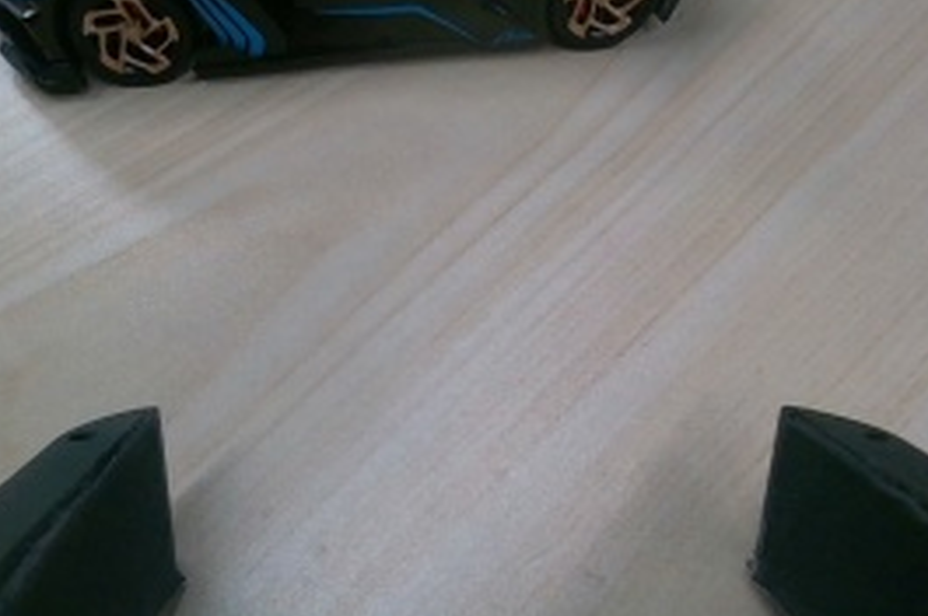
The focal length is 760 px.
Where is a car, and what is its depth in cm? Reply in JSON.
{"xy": [127, 33], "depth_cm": 14.0}
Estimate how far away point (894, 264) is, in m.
0.128
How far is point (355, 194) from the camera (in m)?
0.136
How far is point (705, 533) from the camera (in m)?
0.106
